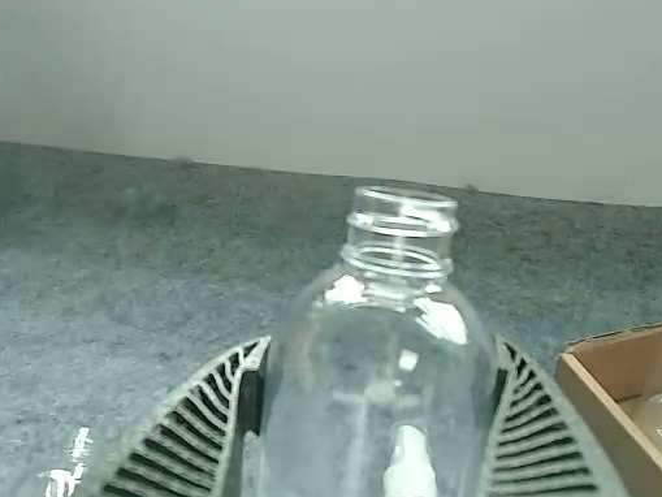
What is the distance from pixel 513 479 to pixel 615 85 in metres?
0.374

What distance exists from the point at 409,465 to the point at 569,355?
0.151m

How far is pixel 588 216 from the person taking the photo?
428 millimetres

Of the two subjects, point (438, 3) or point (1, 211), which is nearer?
point (438, 3)

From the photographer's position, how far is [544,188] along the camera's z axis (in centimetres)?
45.3

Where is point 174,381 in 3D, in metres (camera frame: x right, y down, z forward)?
(-0.078, 0.066, 0.296)

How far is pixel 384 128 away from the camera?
46.2 centimetres

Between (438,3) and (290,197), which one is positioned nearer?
(438,3)

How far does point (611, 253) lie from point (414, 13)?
214 mm

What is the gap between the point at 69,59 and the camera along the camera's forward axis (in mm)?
503

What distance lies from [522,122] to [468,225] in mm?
89

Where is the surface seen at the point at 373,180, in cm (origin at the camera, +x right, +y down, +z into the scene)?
(3.5, -5.6, 48.2)

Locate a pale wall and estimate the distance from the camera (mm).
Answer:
(346,43), 435 mm

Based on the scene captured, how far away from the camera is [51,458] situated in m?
0.259

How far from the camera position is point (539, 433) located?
115mm

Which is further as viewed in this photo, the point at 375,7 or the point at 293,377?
the point at 375,7

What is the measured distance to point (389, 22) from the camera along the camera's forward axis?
41.9cm

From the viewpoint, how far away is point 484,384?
5.11 inches
